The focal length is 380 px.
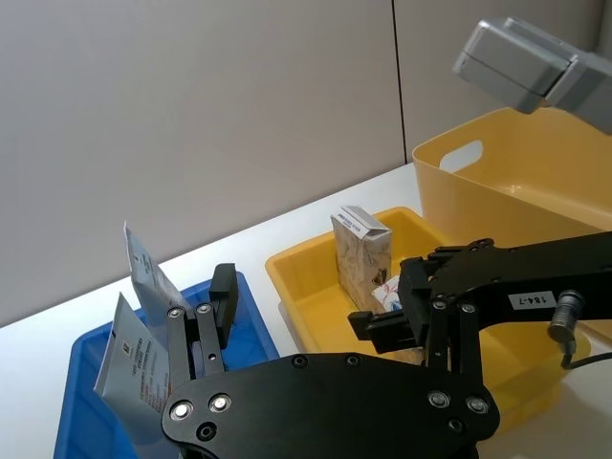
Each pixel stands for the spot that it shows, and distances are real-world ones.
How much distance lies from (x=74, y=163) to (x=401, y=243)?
421 mm

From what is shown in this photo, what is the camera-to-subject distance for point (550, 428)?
0.293 meters

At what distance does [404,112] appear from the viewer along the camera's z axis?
66.3cm

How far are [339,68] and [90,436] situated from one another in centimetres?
54.5

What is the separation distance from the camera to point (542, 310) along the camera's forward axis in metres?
0.168

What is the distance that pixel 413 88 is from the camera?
646 mm

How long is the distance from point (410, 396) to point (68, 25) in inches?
19.31

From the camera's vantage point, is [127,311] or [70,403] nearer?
[127,311]

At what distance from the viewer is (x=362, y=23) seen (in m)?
0.549

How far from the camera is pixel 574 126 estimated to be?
43.7 centimetres

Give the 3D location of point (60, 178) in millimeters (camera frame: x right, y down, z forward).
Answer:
(-308, -66, 471)

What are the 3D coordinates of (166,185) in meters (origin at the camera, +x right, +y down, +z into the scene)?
(-0.197, -0.064, 0.537)

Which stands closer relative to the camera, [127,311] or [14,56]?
[127,311]

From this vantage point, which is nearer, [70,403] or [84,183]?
[70,403]

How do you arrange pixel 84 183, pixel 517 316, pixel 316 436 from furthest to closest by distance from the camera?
pixel 84 183, pixel 517 316, pixel 316 436

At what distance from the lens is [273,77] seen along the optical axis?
20.89 inches

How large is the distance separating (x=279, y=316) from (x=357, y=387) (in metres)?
0.337

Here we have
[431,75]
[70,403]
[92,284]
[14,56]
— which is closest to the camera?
[70,403]

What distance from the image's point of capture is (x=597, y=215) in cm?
44.7

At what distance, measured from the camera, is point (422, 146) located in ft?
1.563

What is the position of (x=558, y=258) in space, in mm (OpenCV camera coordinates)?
(117, 13, 171)

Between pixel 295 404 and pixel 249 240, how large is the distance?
48.6 cm

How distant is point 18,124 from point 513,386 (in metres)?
0.547
